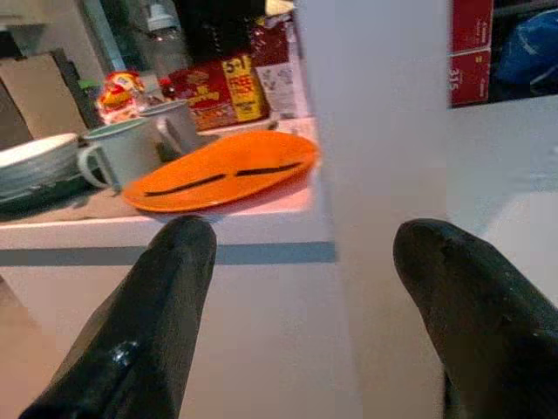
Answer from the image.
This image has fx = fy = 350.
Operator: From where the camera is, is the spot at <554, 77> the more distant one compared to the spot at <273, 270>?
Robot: Yes.
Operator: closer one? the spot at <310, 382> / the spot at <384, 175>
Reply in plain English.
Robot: When the spot at <310, 382> and the spot at <384, 175> are compared by distance to the camera, the closer is the spot at <384, 175>.
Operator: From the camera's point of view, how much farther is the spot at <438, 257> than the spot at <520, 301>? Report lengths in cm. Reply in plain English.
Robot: The distance from the camera to the spot at <438, 257> exceeds that to the spot at <520, 301> by 2.1 centimetres.
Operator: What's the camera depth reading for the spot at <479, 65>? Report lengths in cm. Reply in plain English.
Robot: In camera coordinates, the spot at <479, 65> has a depth of 67.6 centimetres.
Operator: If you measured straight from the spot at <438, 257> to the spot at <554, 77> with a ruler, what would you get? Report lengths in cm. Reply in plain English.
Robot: The actual distance between the spot at <438, 257> and the spot at <554, 77> is close to 86.1 centimetres.
